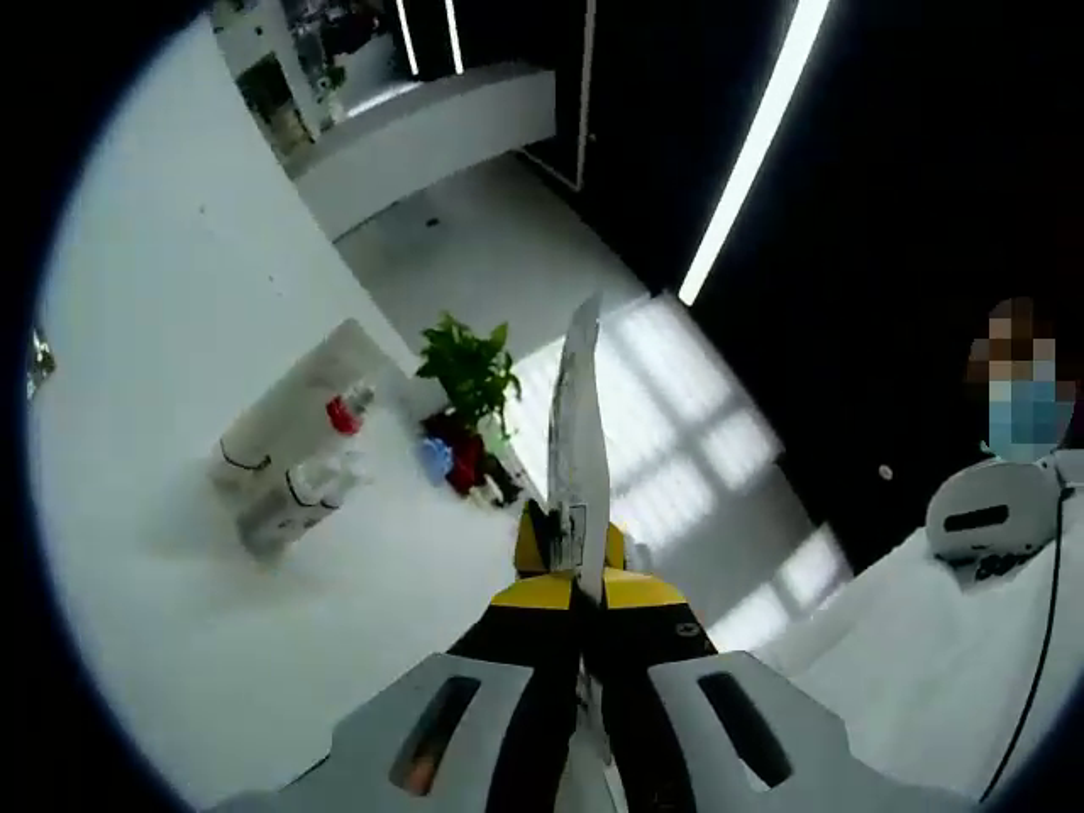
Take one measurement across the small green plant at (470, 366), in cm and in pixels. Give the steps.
True size: about 26.4 cm
Opposite edges: (461, 421), (476, 336)
Size in pixels = sqrt((476 - 461)^2 + (421 - 336)^2) = 86 px
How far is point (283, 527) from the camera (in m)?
0.193
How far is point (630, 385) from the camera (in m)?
2.532
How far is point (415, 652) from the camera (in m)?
0.315
